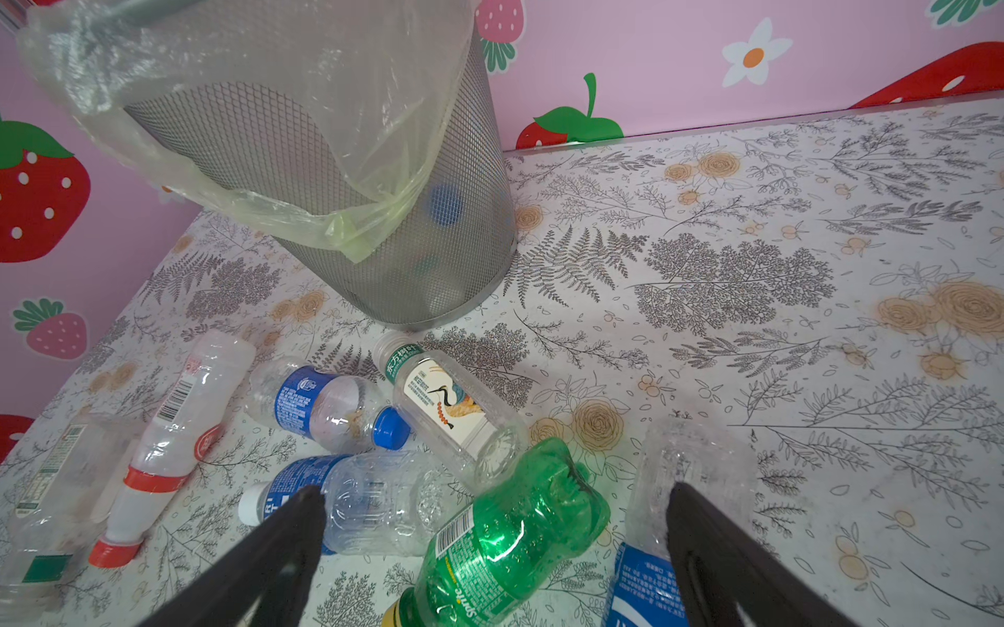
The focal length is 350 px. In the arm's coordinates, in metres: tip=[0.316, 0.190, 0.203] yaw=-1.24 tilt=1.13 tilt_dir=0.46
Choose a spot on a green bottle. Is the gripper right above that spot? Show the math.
Green bottle: at (516, 537)
Going straight down, the gripper lands at: (555, 547)
Gap right in the image: about -0.021 m
Gap up in the image: about 0.005 m
Image right, in the arm's axes = (cos(yaw), sin(yaw)) = (cos(-1.24), sin(-1.24)) = (0.325, -0.946)
Image up, in the arm's axes = (-sin(yaw), cos(yaw)) = (0.946, 0.325)
Move = gap right * image right + gap up * image up = -0.021 * (0.325, -0.946) + 0.005 * (0.946, 0.325) = (-0.002, 0.021) m
Target = tip + move = (0.316, 0.190) + (-0.002, 0.021) = (0.314, 0.211) m
Length of the move = sqrt((-0.002)^2 + 0.021^2) = 0.021 m
Lined up (within 0.02 m)? 0.021 >= 0.02, so no
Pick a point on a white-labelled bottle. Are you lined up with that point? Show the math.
White-labelled bottle: at (445, 406)
Going straight down, the gripper lands at: (555, 547)
Gap right in the image: about -0.068 m
Gap up in the image: about 0.082 m
Image right, in the arm's axes = (cos(yaw), sin(yaw)) = (cos(-1.24), sin(-1.24)) = (0.325, -0.946)
Image up, in the arm's axes = (-sin(yaw), cos(yaw)) = (0.946, 0.325)
Move = gap right * image right + gap up * image up = -0.068 * (0.325, -0.946) + 0.082 * (0.946, 0.325) = (0.055, 0.091) m
Target = tip + move = (0.316, 0.190) + (0.055, 0.091) = (0.371, 0.281) m
Length of the move = sqrt(0.055^2 + 0.091^2) = 0.106 m
Lined up (within 0.02 m)? 0.106 >= 0.02, so no
